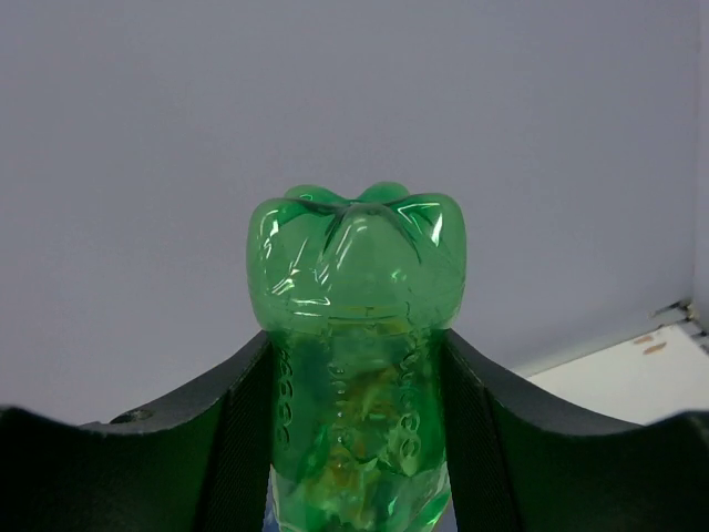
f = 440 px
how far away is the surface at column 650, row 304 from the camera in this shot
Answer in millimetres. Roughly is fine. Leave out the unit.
620
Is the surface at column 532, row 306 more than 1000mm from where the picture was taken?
Nope.
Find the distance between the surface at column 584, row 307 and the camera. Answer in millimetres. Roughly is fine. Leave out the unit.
612
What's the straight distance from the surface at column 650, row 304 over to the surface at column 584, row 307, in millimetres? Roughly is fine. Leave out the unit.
102
